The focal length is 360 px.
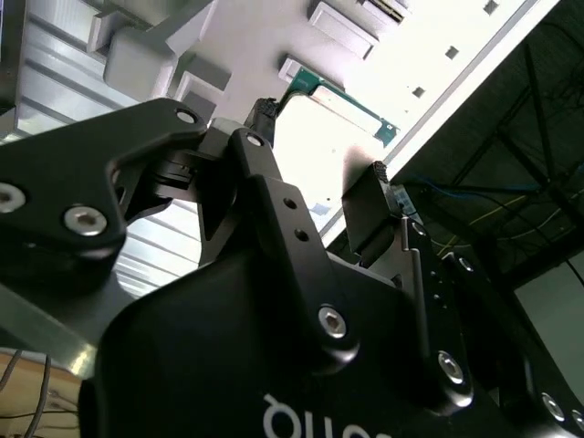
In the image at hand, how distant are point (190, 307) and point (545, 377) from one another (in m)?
0.09

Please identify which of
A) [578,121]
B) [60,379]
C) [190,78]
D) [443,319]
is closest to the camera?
[443,319]

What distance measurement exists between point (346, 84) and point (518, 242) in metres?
1.53

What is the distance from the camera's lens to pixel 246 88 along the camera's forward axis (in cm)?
31.9

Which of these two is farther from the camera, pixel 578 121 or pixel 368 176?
pixel 578 121

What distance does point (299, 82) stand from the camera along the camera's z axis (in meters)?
0.13

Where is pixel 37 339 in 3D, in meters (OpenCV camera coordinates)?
(-0.043, 0.021, 0.060)

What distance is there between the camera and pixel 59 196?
64 mm

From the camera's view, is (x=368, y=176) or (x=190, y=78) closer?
(x=368, y=176)

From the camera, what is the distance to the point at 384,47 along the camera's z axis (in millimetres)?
293

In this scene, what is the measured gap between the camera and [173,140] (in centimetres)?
9.6

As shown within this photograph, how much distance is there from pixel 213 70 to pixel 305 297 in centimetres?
27.8

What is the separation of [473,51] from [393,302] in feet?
0.95

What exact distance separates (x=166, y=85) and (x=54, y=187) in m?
0.14

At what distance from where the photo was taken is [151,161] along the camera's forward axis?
93 mm

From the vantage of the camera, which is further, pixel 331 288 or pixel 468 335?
pixel 468 335

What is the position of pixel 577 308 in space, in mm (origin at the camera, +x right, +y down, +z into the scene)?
(848, 269, 1055)

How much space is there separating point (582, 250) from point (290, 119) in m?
1.29

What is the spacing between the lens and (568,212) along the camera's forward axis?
38.89 inches

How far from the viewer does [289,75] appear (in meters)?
0.30

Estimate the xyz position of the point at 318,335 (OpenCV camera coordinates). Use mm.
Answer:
(5, 21, 64)

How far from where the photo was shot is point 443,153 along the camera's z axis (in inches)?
50.62

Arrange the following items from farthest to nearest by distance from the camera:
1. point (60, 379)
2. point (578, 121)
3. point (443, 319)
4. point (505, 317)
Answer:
1. point (578, 121)
2. point (60, 379)
3. point (505, 317)
4. point (443, 319)
